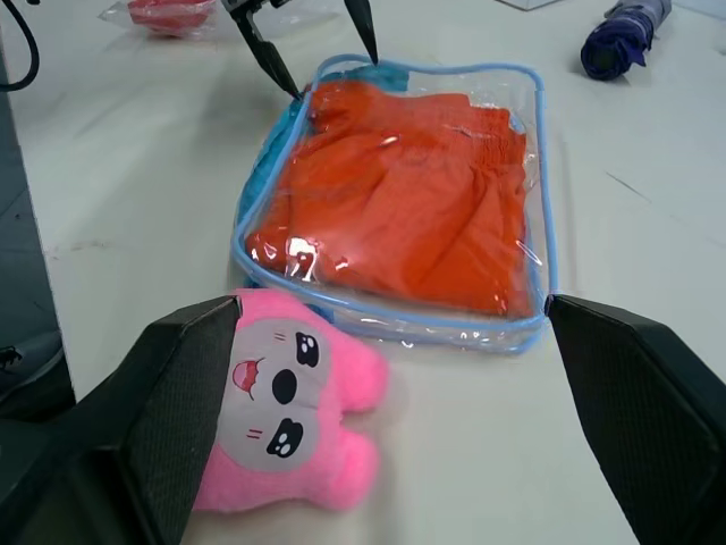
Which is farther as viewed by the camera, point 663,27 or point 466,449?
point 663,27

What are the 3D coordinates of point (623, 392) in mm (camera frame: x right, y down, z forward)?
(44, 20, 73)

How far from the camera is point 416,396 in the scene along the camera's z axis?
0.738ft

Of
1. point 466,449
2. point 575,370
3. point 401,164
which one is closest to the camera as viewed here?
point 575,370

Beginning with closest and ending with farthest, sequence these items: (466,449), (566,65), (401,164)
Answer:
(466,449)
(401,164)
(566,65)

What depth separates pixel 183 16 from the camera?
1.515 ft

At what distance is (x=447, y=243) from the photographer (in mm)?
254

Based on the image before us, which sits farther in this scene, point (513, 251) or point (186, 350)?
point (513, 251)

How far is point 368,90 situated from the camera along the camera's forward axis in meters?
0.338

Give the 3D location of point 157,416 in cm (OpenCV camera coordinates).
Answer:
(-2.8, 2.0, 6.2)

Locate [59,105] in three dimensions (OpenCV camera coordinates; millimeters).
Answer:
(-269, -151, 399)

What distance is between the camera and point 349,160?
11.39 inches

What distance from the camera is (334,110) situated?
32.1 cm

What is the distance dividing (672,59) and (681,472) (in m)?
0.573

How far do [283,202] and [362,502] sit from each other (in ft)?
0.544

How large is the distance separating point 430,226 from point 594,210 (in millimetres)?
137

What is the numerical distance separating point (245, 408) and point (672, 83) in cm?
51.5

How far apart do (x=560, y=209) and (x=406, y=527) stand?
232mm

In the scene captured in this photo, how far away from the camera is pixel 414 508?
0.192 metres

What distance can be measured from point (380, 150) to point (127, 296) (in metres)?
0.183

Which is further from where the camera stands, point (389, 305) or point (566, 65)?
point (566, 65)

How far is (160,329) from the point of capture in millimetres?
74

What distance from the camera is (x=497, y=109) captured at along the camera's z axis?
0.337 metres
